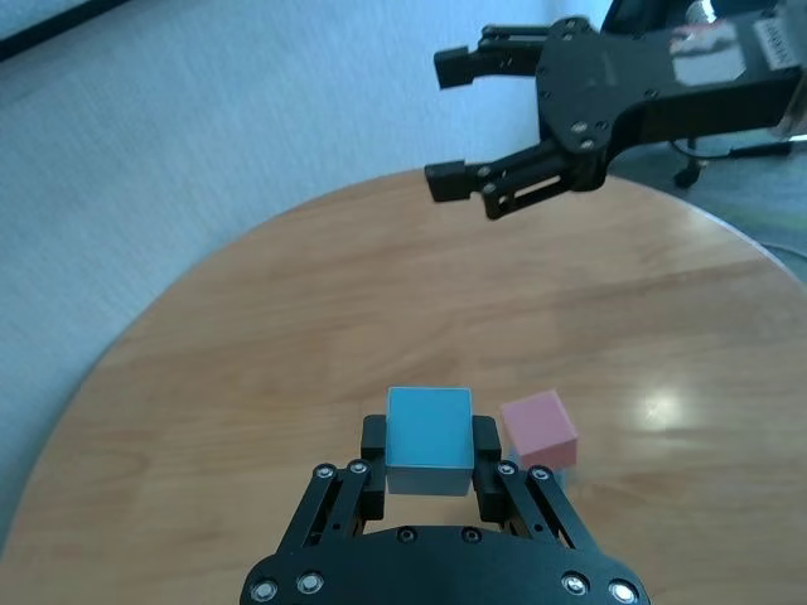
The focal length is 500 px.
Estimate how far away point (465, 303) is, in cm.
40.5
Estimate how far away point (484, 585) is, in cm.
9.7
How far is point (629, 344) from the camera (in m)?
0.34
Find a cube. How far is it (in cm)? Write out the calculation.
Position in the image: (430, 419)
Opposite edges: (429, 387), (429, 494)
Apparent span = 494 - 387 = 107 px
True span ≈ 3.7 cm
Distance = focal length · true span / apparent span = 500 · 3.7 / 107 = 17.3 cm
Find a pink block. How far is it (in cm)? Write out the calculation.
Position in the image: (539, 427)
Opposite edges: (530, 397), (553, 468)
Apparent span = √((553 - 530)² + (468 - 397)²) = 75 px
True span ≈ 3.7 cm
Distance = focal length · true span / apparent span = 500 · 3.7 / 75 = 24.7 cm
